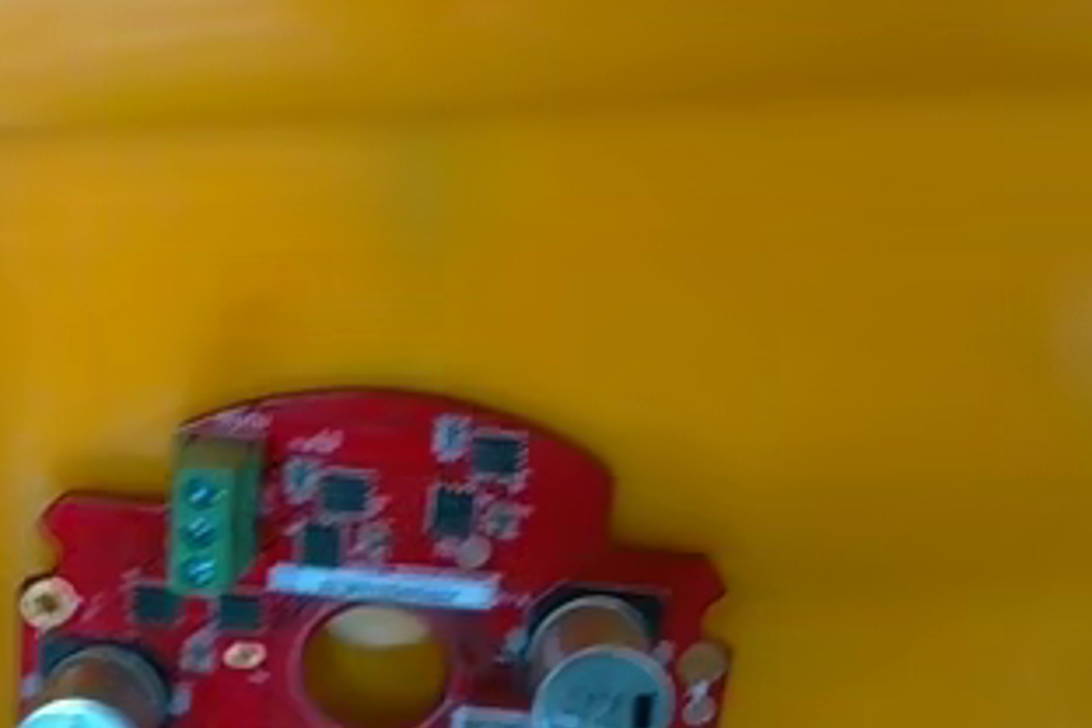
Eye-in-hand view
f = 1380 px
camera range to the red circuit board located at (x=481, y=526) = 173 millimeters
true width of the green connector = 10 millimeters
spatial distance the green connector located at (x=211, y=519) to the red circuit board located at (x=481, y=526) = 34 millimeters
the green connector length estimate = 19 millimeters
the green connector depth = 159 millimeters
